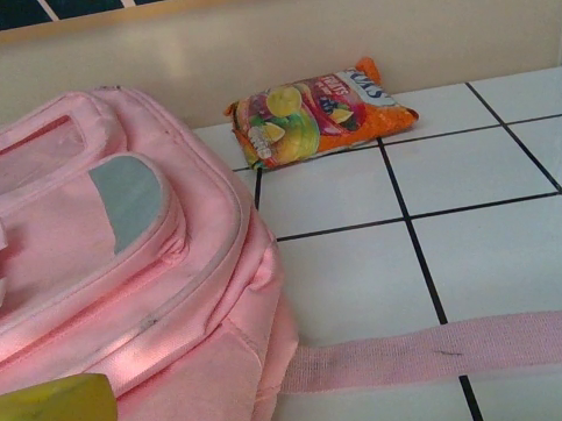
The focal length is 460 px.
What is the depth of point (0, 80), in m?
0.449
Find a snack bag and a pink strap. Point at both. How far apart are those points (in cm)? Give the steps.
Snack bag: pixel (319, 108), depth: about 37.3 cm
Pink strap: pixel (478, 342), depth: about 21.2 cm
Offset in the image plane: about 16.7 cm
Depth offset = 37.3 - 21.2 = 16.1 cm
Distance = sqrt(offset in the image plane^2 + depth offset^2) = sqrt(16.7^2 + 16.1^2) = 23.2 cm
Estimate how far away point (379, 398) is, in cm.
19.7
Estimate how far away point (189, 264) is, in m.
0.199
